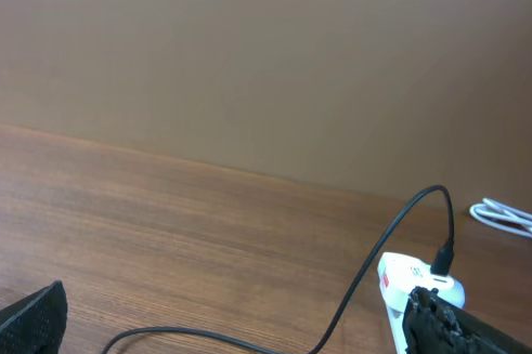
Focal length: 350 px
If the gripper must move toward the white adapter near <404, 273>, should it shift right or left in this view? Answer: right
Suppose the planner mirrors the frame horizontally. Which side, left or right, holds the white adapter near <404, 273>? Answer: left
